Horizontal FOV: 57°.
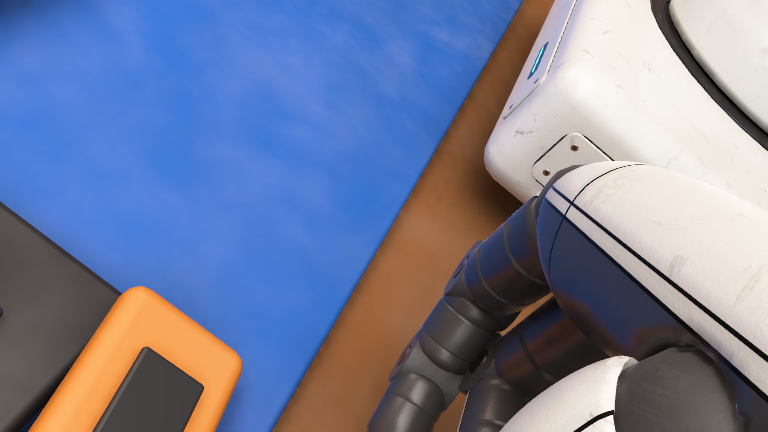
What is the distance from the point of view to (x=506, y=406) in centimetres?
20.6

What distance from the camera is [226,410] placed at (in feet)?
0.753

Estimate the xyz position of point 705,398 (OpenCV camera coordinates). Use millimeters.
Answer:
(43, 24, 93)

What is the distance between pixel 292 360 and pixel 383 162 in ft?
0.438

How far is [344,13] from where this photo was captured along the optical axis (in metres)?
0.424

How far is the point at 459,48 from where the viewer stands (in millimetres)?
483

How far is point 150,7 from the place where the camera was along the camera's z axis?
0.327 metres

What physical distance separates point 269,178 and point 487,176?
0.162 metres

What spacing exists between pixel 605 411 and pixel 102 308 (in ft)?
0.535

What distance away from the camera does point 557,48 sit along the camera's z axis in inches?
15.17

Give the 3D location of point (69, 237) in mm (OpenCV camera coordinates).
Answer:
(-105, 7, 235)

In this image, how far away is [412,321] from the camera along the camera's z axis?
31.3 centimetres

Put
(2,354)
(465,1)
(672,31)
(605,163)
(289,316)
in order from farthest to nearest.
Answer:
(465,1), (672,31), (289,316), (2,354), (605,163)

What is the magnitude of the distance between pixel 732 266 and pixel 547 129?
247mm

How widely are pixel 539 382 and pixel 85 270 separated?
142 mm

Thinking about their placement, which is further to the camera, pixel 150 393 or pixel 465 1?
pixel 465 1

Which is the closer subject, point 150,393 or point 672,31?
point 150,393

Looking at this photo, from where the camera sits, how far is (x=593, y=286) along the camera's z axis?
0.130 m

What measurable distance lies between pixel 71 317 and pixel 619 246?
15.8 cm

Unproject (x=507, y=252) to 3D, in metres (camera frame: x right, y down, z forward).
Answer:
(0.034, 0.010, 0.193)

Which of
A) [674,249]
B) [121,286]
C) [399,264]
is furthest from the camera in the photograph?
[399,264]

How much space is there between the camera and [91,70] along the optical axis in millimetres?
284

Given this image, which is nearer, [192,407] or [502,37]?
[192,407]
